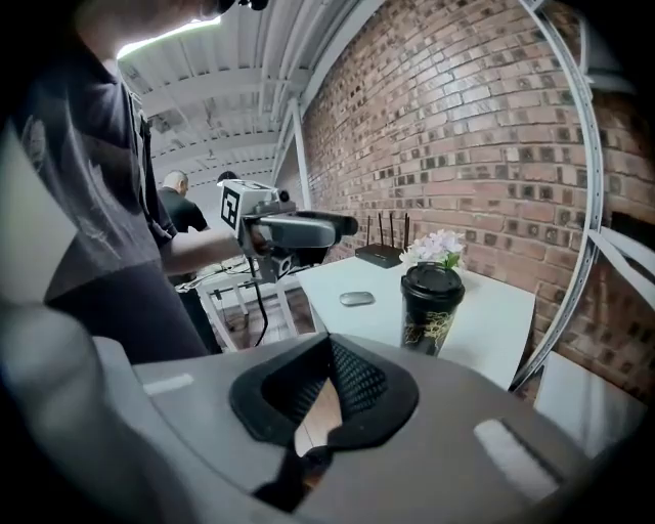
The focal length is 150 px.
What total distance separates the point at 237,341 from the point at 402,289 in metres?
1.760

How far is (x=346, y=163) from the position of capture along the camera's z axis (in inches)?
46.84

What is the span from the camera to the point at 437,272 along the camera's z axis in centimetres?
19.5

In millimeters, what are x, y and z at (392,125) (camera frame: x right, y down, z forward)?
(346, -738, 668)

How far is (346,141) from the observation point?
1099 mm

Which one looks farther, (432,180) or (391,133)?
(391,133)

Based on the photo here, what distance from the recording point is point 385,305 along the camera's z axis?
0.440 metres

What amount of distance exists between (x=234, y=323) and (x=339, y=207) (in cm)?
180.5

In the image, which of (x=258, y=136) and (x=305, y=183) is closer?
(x=305, y=183)

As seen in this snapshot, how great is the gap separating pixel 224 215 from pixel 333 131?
1540 mm

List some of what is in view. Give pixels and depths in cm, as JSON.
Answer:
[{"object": "cup", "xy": [430, 306], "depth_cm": 16.4}]

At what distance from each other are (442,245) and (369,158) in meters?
0.849

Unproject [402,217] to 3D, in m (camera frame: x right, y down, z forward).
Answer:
(0.413, -0.230, 0.818)

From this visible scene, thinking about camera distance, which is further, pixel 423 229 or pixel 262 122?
pixel 262 122

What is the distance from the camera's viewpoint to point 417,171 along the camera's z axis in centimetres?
64.7

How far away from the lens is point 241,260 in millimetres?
1063

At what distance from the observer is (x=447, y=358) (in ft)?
0.775

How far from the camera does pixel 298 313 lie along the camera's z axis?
1.700m
